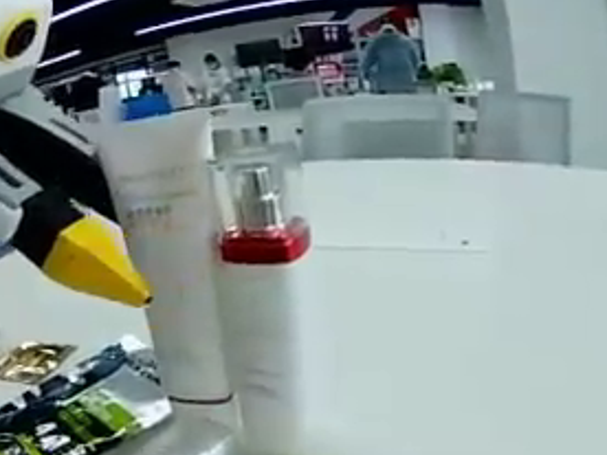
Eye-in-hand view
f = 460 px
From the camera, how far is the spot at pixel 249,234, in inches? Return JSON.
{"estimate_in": 8.1}

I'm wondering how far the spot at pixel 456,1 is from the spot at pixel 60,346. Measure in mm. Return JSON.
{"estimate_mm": 6139}

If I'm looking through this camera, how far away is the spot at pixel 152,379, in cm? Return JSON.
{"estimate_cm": 31.0}

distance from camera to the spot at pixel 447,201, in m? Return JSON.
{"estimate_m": 0.721}

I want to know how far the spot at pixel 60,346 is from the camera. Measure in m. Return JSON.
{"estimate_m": 0.363}

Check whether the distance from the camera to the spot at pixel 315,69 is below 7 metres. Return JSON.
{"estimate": true}

